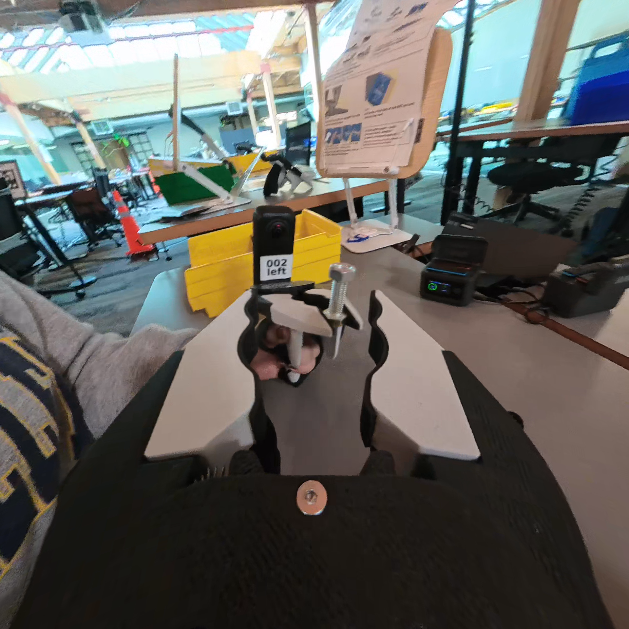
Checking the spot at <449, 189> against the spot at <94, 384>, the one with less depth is the spot at <94, 384>.
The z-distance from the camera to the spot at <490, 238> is 51.5 cm.
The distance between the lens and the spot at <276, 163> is 82.7 cm.
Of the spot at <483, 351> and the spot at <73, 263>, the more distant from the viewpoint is the spot at <73, 263>.
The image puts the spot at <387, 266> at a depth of 55.5 cm.
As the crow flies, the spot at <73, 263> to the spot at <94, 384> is 434.8 cm.
